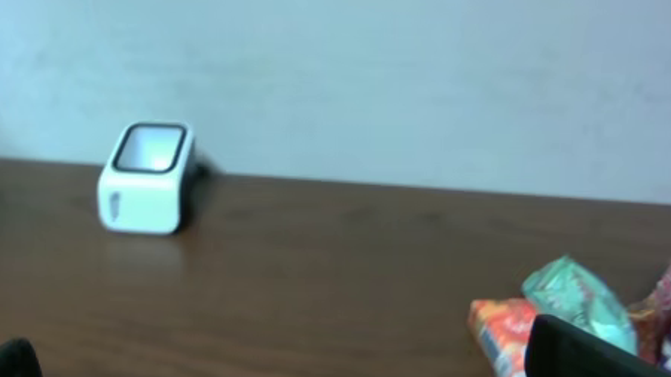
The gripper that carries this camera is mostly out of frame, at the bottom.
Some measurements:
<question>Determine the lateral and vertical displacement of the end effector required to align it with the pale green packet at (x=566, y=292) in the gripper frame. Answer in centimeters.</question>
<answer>right: 22.8 centimetres; down: 15.2 centimetres</answer>
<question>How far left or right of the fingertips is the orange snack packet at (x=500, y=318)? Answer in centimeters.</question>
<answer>right: 17.8 centimetres</answer>
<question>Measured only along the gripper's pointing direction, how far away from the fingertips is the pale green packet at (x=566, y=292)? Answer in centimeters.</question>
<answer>around 23.6 centimetres</answer>
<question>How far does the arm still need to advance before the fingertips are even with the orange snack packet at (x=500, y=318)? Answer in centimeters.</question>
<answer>around 23.0 centimetres</answer>
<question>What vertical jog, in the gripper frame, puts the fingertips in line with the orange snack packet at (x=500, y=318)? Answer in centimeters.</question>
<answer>down: 17.1 centimetres</answer>
